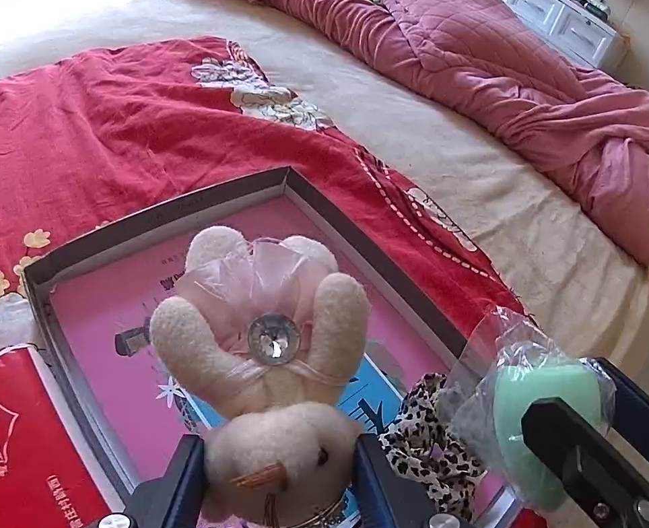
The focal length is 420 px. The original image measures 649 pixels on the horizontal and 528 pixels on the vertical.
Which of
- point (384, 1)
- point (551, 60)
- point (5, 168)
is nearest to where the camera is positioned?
point (5, 168)

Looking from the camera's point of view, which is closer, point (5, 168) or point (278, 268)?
point (278, 268)

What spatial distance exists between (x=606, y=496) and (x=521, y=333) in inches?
2.61

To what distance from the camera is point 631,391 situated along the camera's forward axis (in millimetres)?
117

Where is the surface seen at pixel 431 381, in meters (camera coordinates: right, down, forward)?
(0.067, 0.070, 0.241)

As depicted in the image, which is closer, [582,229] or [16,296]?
[16,296]

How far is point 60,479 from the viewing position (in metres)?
0.110

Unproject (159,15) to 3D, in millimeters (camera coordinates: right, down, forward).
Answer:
(-293, -495, 648)

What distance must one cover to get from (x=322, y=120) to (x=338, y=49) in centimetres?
32.3

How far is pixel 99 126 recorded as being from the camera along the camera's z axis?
1.215 ft

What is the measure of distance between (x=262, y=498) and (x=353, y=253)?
243mm

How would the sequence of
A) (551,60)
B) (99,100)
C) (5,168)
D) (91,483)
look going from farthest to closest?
1. (551,60)
2. (99,100)
3. (5,168)
4. (91,483)

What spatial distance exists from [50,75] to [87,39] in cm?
16.5

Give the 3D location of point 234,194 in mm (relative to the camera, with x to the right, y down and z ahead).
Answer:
(-70, -56, 320)

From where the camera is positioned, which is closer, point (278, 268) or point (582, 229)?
point (278, 268)

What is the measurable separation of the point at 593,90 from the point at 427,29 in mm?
448

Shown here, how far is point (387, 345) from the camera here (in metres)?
0.285

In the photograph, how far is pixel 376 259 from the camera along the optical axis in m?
0.308

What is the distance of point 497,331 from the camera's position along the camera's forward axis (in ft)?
0.447

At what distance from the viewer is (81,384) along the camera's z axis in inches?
7.99

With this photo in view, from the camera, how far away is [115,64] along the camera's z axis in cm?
46.3

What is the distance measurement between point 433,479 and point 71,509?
0.588ft

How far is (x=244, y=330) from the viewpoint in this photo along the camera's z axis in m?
0.116
